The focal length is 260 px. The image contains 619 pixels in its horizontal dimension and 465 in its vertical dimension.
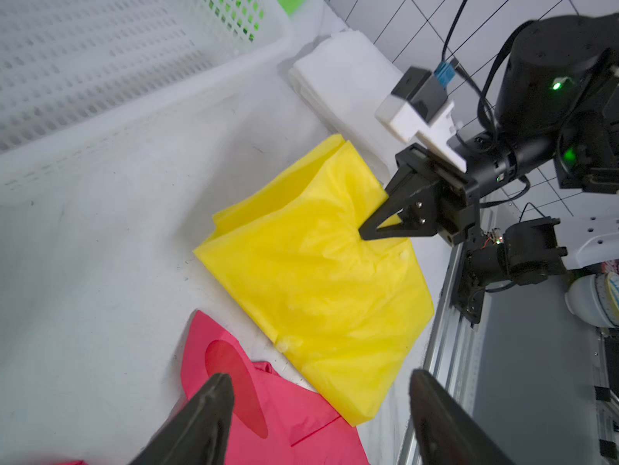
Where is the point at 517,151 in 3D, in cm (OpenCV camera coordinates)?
(18.2, -6.6, 22.7)

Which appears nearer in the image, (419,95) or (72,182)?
(419,95)

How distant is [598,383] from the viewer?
0.671 m

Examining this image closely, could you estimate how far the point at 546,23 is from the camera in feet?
0.648

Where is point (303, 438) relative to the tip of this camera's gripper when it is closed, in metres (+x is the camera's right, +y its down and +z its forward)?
(-0.007, 0.155, 0.182)

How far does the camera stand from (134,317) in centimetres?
23.8

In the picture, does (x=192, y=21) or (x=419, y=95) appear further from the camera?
(x=192, y=21)

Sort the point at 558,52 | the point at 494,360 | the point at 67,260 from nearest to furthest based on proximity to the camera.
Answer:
the point at 558,52 → the point at 67,260 → the point at 494,360

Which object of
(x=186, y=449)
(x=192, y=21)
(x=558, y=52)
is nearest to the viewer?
(x=186, y=449)

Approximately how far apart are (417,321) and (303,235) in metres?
0.180

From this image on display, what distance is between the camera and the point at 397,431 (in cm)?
34.1

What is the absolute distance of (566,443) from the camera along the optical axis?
1.733 ft

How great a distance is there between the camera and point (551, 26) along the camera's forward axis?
0.640 ft

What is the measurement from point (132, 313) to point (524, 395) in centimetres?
67.3

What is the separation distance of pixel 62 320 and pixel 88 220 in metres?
0.081

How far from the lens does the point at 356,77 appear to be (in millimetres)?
474

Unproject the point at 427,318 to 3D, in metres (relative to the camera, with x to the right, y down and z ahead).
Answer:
(0.145, 0.098, 0.319)

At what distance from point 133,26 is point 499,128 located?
16.30 inches

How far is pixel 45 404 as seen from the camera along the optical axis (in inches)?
7.77

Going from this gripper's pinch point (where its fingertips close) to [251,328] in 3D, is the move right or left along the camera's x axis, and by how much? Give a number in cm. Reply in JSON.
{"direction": "left", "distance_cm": 6.3}

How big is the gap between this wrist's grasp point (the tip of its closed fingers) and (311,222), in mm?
148

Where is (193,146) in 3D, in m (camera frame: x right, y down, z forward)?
(-0.137, -0.095, 0.307)

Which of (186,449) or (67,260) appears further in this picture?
(67,260)

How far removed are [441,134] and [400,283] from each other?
5.73 inches

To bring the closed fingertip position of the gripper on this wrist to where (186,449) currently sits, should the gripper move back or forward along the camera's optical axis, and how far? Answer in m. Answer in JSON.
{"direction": "back", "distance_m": 0.030}

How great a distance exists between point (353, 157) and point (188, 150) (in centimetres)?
19.5

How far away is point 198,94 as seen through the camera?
0.253m
